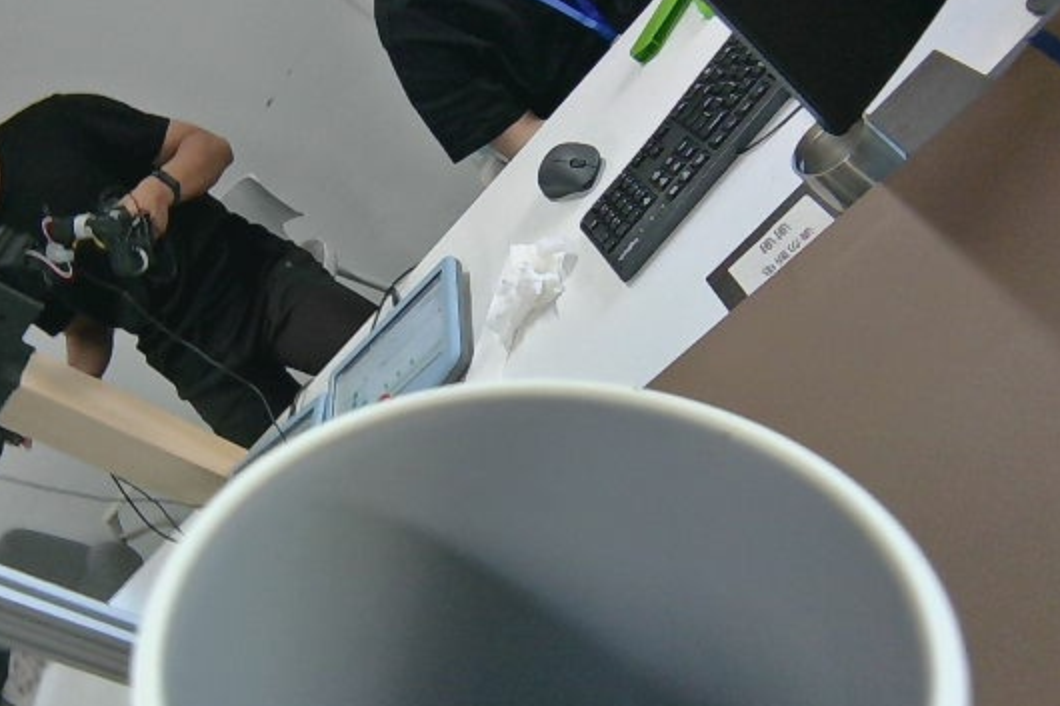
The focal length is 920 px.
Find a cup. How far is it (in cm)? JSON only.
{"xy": [559, 669], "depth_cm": 14.9}
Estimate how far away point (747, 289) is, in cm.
69.2
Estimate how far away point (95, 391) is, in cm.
148.7
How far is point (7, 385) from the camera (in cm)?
137.9
